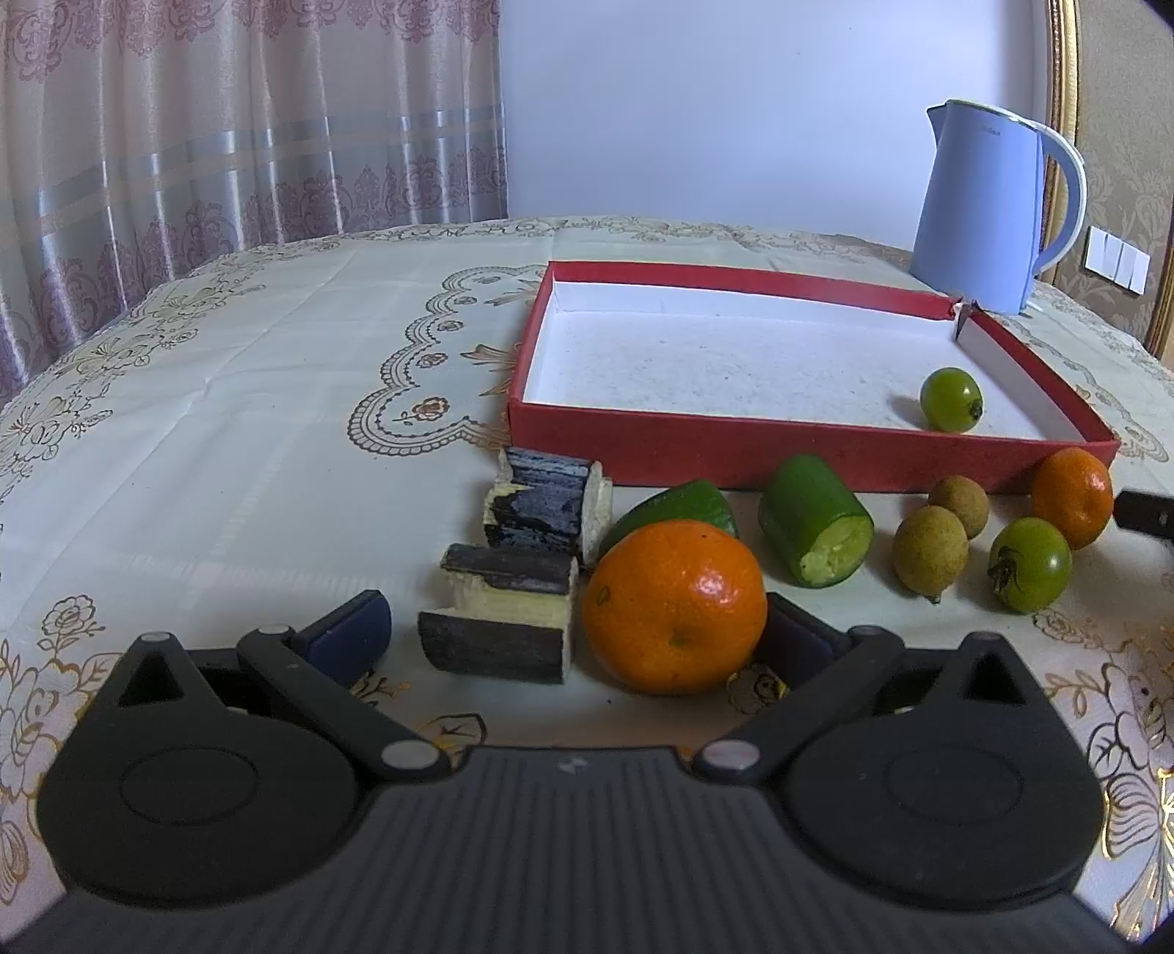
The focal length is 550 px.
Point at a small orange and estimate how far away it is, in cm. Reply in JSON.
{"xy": [674, 604], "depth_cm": 11.4}
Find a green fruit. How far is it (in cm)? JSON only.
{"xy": [817, 525], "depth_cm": 15.0}
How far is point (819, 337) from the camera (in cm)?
31.8
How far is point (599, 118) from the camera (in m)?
1.04
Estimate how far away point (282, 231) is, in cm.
81.4
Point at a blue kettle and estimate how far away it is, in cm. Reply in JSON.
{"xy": [976, 246], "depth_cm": 42.4}
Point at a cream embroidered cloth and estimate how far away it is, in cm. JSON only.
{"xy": [279, 439], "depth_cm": 22.9}
